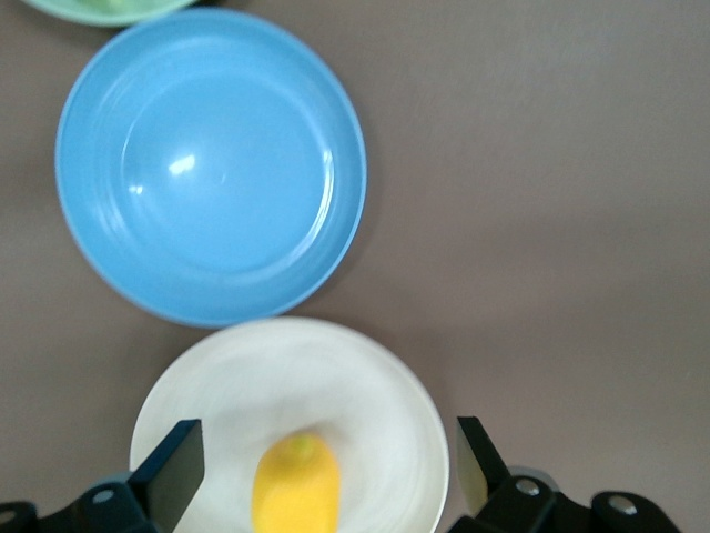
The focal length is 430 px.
The way the cream-pink plate at column 366, row 389 must go, vertically in the frame, to land at the lemon is down.
The sideways direction that takes the gripper toward the lemon is left.
With respect to the fingertips, the cream-pink plate at column 366, row 389 shows up on the right side of the frame.
